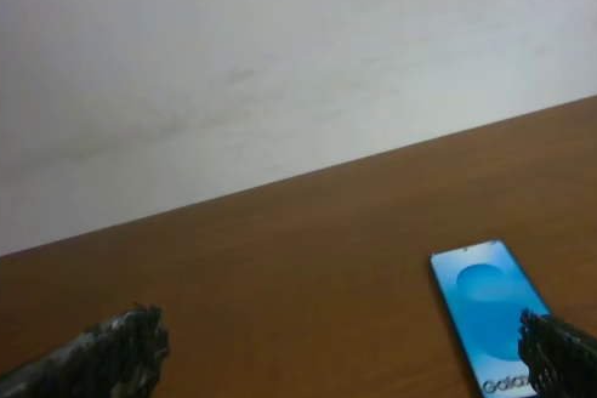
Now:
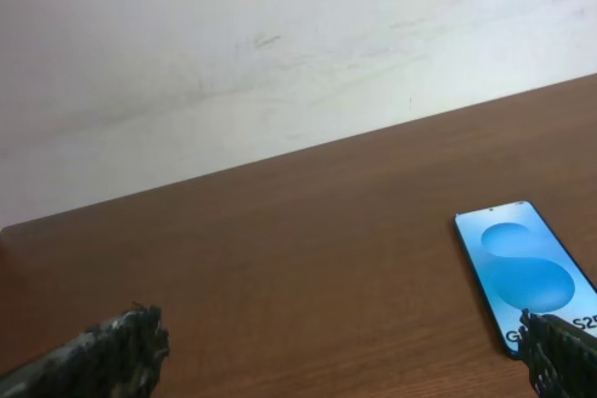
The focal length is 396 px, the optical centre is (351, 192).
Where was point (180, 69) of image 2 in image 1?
[153, 104]
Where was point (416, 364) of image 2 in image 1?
out of view
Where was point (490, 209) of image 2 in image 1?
[465, 249]
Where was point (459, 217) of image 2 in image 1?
[434, 258]
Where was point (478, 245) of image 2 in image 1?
[454, 288]
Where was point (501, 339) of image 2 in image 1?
[478, 390]
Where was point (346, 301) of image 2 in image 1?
[325, 349]
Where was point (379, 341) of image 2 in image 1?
[359, 393]
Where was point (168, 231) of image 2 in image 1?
[142, 270]
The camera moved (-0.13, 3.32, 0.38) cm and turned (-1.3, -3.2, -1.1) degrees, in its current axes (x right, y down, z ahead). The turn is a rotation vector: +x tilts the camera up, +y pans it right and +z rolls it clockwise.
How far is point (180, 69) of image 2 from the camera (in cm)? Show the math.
In image 1: (153, 104)
Lens distortion: small
With the camera's turn undone = (153, 104) rotated by (1.3, 3.2, 1.1) degrees = (181, 93)
Shift in y = 93 - 69 = 24 px
Pixels from centre = 93 - 192 = -99 px
Depth = (focal length * move down - pixels from centre * move ahead) / shift = (396 * 3.32 - (-99) * 0.38) / 24 = (1314.72 - (-37.62)) / 24 = 1352.34 / 24 = 56.3 cm
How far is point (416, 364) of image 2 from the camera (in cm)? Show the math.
In image 1: out of view, so can't triangulate
Depth by eye ≈ 27.4 cm
